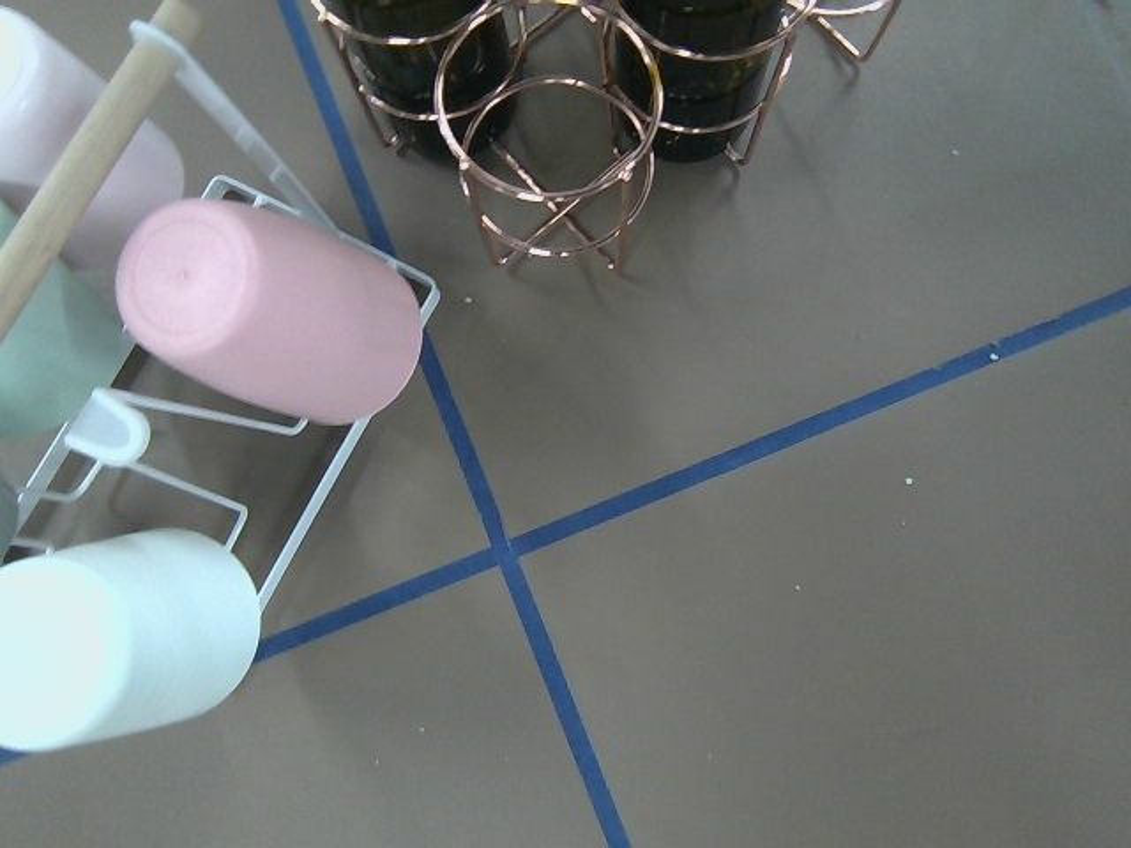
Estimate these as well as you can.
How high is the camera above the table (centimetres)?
around 40.2 cm
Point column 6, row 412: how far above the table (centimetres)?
around 10.2 cm
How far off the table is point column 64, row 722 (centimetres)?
around 16.0 cm
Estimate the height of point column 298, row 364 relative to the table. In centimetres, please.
around 12.5 cm
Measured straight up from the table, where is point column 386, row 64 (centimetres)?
around 7.7 cm
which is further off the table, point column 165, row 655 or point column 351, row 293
point column 165, row 655
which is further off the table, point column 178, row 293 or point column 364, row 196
point column 178, row 293
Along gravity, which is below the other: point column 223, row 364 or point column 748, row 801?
point column 748, row 801
